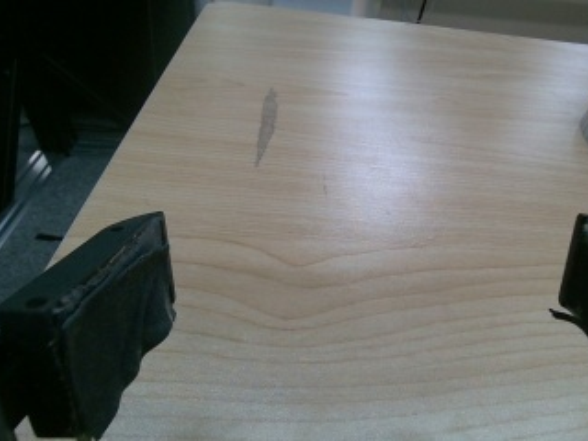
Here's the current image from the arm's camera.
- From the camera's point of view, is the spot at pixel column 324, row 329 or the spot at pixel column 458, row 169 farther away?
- the spot at pixel column 458, row 169
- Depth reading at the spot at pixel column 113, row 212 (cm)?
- 19.3 cm, roughly.
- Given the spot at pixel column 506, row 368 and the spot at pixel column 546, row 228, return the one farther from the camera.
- I'd go with the spot at pixel column 546, row 228.
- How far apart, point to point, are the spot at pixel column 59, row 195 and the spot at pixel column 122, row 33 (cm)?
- 47.5 cm or so.
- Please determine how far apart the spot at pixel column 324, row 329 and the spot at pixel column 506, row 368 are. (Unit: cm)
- Estimated: 7.3 cm.
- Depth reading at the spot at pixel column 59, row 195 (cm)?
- 114.9 cm, roughly.
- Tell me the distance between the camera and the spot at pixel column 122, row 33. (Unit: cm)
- Somewhere near 109.7 cm.
